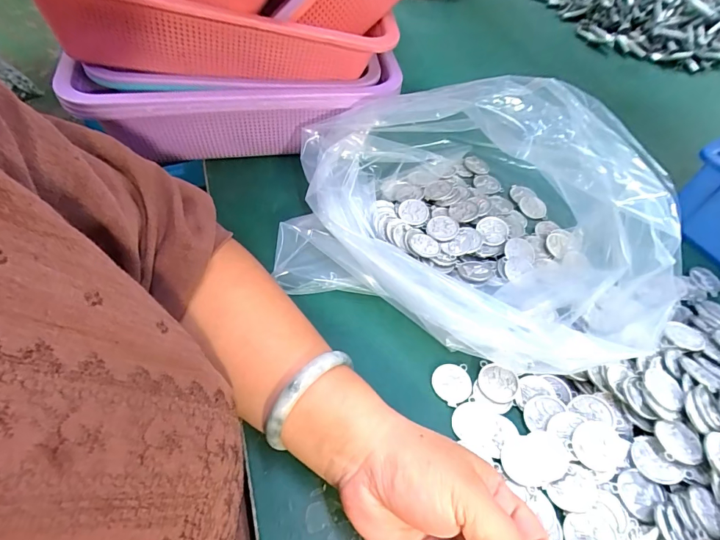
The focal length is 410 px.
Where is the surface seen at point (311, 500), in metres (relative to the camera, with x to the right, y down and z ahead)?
(-0.030, 0.143, 0.254)

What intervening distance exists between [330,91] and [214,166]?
0.144m

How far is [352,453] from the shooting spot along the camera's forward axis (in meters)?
0.218

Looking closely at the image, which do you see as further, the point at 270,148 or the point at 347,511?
the point at 270,148

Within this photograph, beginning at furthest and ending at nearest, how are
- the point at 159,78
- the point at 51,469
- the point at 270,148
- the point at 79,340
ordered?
the point at 270,148, the point at 159,78, the point at 79,340, the point at 51,469

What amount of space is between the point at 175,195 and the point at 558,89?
27.4 cm

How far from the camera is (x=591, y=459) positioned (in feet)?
0.881

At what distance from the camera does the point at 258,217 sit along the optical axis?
0.391m

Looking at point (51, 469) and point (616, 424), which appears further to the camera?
point (616, 424)

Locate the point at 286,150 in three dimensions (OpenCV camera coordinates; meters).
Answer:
(-0.078, -0.127, 0.433)

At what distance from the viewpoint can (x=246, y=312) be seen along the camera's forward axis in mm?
252

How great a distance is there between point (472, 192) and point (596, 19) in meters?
0.580

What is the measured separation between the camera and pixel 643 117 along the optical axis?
0.569 m

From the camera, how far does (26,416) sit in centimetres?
13.5

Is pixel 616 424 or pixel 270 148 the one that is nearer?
pixel 616 424

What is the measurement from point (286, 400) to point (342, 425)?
0.033 m

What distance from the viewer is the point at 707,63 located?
2.239 ft

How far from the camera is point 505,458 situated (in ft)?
0.904

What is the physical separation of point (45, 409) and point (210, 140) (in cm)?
31.0

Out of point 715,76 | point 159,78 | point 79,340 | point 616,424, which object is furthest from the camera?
point 715,76

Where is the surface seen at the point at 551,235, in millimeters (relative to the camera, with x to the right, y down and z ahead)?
(190, -34, 407)

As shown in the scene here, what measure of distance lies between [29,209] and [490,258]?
0.334m

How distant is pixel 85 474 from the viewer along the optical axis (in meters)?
0.143
